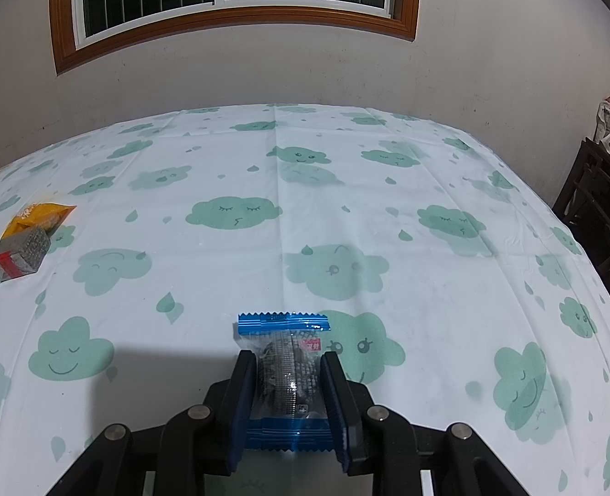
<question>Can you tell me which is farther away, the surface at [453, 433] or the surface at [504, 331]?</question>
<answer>The surface at [504, 331]</answer>
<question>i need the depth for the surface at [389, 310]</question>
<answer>About 152 millimetres</answer>
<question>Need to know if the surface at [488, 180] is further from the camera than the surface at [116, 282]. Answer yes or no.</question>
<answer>Yes</answer>
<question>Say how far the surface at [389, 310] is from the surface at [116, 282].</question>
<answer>About 171 millimetres</answer>
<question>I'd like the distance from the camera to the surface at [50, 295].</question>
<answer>About 137 millimetres</answer>
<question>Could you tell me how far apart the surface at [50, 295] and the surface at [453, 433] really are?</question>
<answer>About 239 millimetres</answer>
